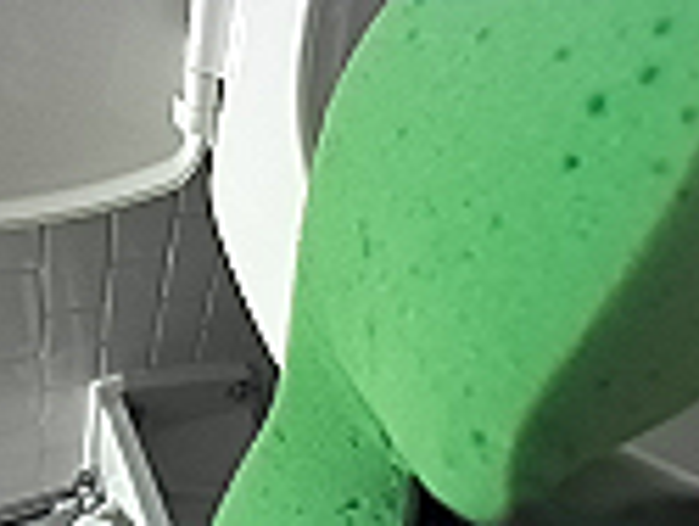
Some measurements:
Q1. Out of the surface at column 103, row 472 and the surface at column 164, row 125, which one is the farther away?
A1. The surface at column 103, row 472

Q2. Report the depth value at the surface at column 198, row 288.
A2. 818 mm

Q3. Report the depth value at the surface at column 164, row 232.
A3. 726 mm

Q4. Give me the depth of the surface at column 148, row 114.
A4. 320 mm

Q5. How far are the surface at column 58, row 41 and the surface at column 164, row 125 from each other?
A5. 71 mm

Q6. Compute the depth of the surface at column 53, row 30 in camera coordinates.
A6. 294 mm

